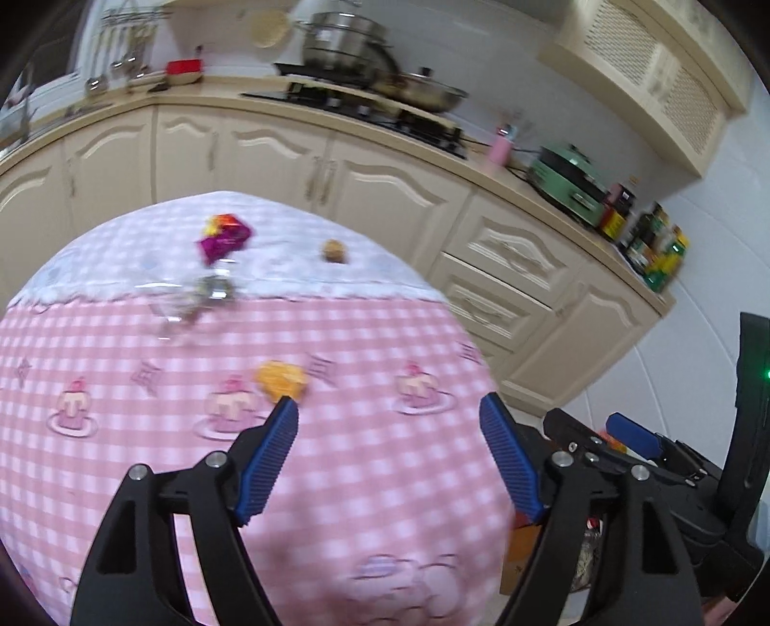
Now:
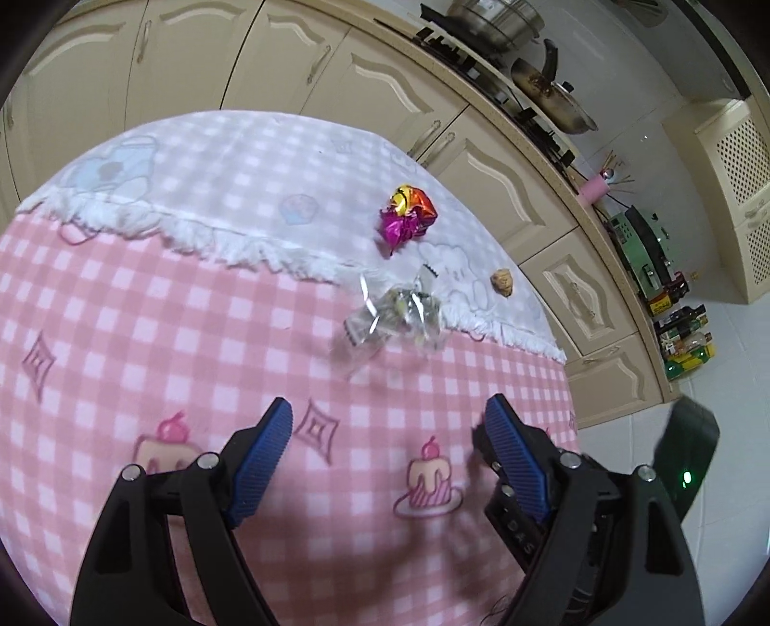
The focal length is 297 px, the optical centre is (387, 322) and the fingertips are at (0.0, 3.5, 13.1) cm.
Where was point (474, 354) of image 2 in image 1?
[289, 311]
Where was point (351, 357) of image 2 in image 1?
[173, 331]
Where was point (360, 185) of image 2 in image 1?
[197, 230]
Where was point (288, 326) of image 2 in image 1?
[136, 322]
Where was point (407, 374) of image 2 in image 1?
[215, 334]
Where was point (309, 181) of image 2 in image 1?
[160, 241]
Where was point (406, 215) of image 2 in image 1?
[214, 234]
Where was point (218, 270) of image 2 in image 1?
[105, 305]
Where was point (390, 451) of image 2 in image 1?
[195, 387]
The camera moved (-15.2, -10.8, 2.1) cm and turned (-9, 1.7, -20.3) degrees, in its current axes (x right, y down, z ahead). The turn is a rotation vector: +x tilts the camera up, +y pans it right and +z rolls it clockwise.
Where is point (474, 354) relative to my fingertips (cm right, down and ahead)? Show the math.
Match in image 1: (289, 311)
Lens distortion: small
Corrected for the turn = (289, 311) rotated by (9, -1.7, 20.3) degrees = (295, 228)
Shift in x = 295 - 474 = -179 px
Pixels from centre = 295 - 387 = -92 px
Depth = (focal length · move right - pixels from centre · move ahead) / shift = (297 · (-15.2) - (-92) · 2.1) / (-179) = (-4514.4 - (-193.2)) / (-179) = -4321.2 / (-179) = 24.1 cm
Right of the camera ≈ 7.3 cm
Down from the camera ≈ 2.7 cm
Offset = (right, down, depth) - fingertips = (7.3, 2.7, 24.1) - (0.0, 3.5, 13.1) = (7.3, -0.8, 11.0) cm
If I closed now, would that point be between the fingertips? no
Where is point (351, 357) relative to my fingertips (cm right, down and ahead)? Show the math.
Match in image 1: (173, 331)
Lens distortion: too large to triangulate
Estimated depth ≈ 17.0 cm
Right of the camera = (x - centre x) · depth / focal length = (351 - 387) · 17.0 / 297 = -2.1 cm
Down from the camera = (y - centre y) · depth / focal length = (357 - 322) · 17.0 / 297 = 2.0 cm
Offset = (right, down, depth) - fingertips = (-2.1, 2.0, 17.0) - (0.0, 3.5, 13.1) = (-2.1, -1.5, 3.9) cm
If I closed now, would that point be between the fingertips? no
